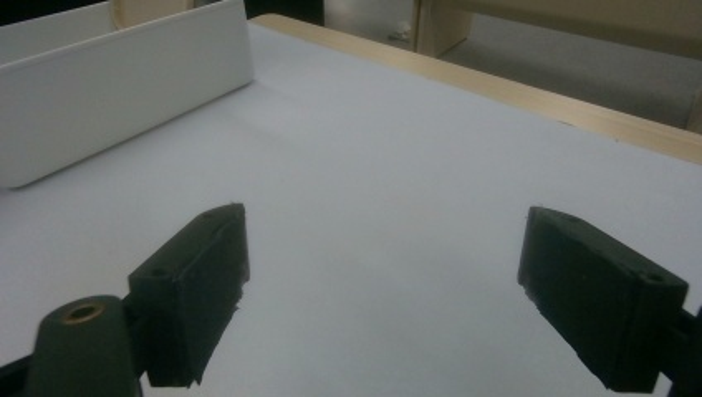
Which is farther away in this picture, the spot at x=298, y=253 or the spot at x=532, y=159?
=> The spot at x=532, y=159
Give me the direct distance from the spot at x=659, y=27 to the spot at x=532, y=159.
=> 1386mm
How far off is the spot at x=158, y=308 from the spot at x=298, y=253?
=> 181mm
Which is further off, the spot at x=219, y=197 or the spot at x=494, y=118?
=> The spot at x=494, y=118
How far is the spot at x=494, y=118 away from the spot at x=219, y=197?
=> 268mm
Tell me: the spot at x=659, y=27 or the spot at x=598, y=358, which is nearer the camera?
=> The spot at x=598, y=358
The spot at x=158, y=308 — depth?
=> 66mm
